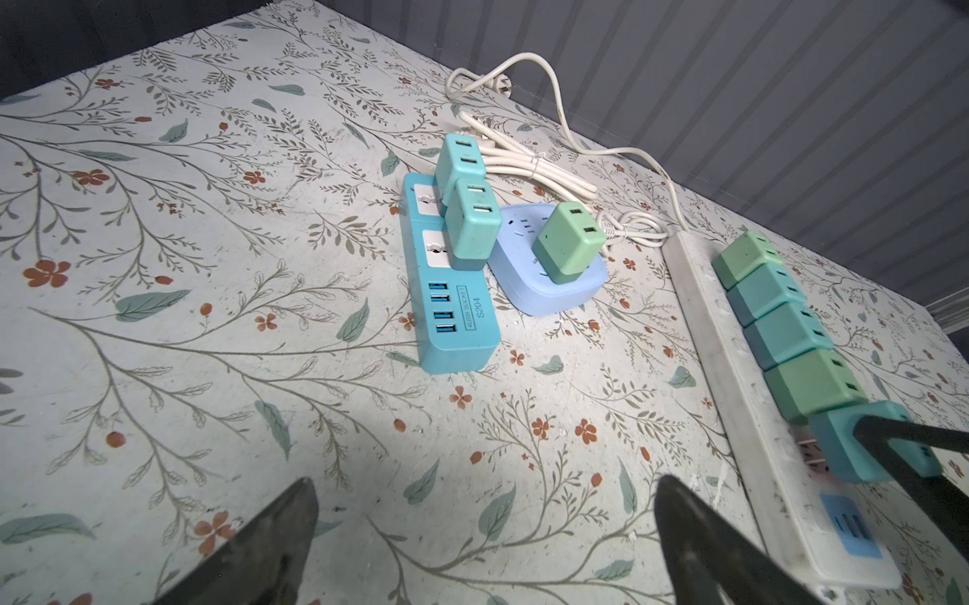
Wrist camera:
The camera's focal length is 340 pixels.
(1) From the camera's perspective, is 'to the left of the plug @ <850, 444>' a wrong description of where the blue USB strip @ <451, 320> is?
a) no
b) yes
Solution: a)
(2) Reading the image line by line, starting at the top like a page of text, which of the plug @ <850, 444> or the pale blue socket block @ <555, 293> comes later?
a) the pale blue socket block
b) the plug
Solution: b)
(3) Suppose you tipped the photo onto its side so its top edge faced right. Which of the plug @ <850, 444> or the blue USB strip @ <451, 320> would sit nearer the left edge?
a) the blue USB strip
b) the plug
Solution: b)
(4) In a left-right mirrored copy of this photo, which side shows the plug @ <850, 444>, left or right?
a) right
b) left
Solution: b)
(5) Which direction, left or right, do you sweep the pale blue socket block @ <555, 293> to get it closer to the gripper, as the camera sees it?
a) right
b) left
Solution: b)
